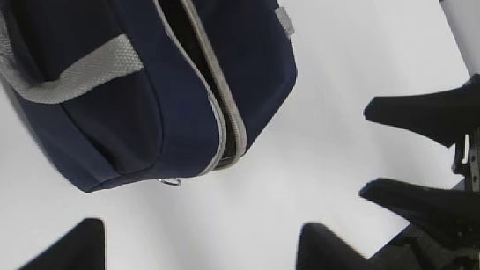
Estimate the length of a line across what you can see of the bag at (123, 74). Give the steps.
True size: about 18.2 cm
Endpoints: (1, 74), (296, 74)
Apparent size = 296 - 1 = 295 px
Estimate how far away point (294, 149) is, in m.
0.503
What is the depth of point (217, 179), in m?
0.449
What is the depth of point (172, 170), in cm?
24.5
